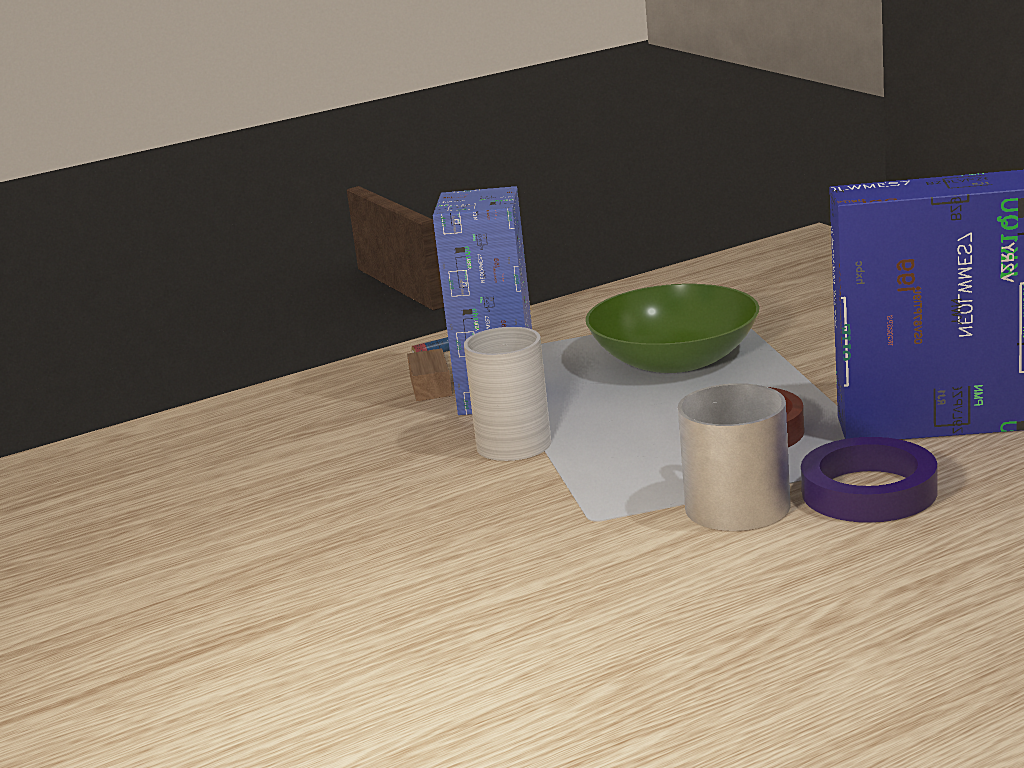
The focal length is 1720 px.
<question>Is pixel <480, 218> in excess of 70 cm from the lens? (yes/no)</question>
<answer>Yes</answer>
<question>What is the direct line distance between the box at <479, 270> and the bowl at <673, 324> in cm?</question>
<answer>Best guess: 27 cm.</answer>
<question>farther from camera: the bowl at <673, 324> than pixel <438, 484>? (yes/no)</question>
<answer>Yes</answer>
<question>depth of the box at <479, 270>
Report lengths in cm.</question>
<answer>The box at <479, 270> sits about 154 cm away.</answer>
<question>Could you estimate how far the block at <429, 374> is from the camera in cm?</question>
<answer>The camera is 163 cm from the block at <429, 374>.</answer>
